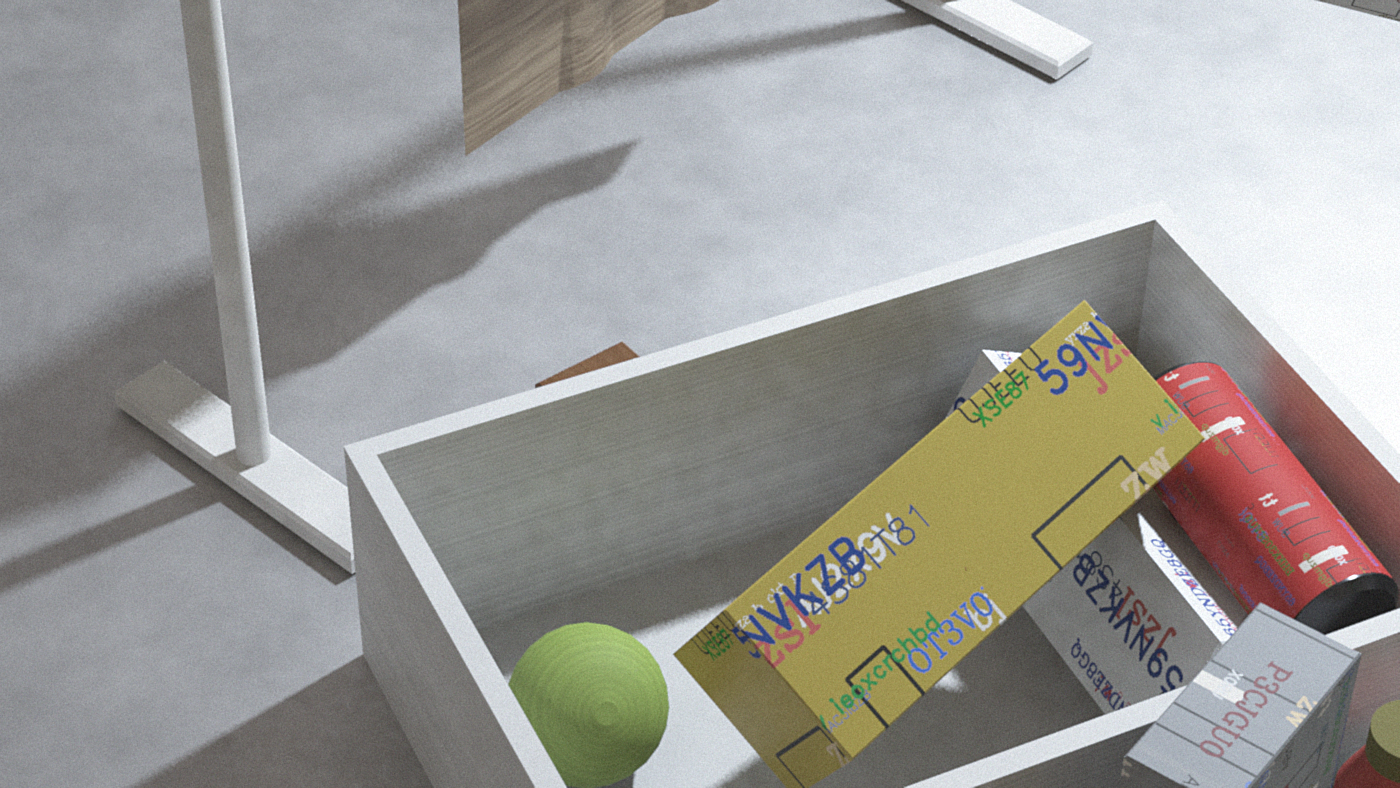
From the viewpoint of this photo, the spot at column 745, row 328 is 126 cm away.
From the viewpoint of this photo, the can at column 1265, row 512 is 119 cm away.
From the viewpoint of this photo, the box at column 938, row 550 is 114 cm away.
From the viewpoint of this photo, the spot at column 1386, row 430 is 140 cm away.
From the viewpoint of this photo, the spot at column 499, row 22 is 137 cm away.
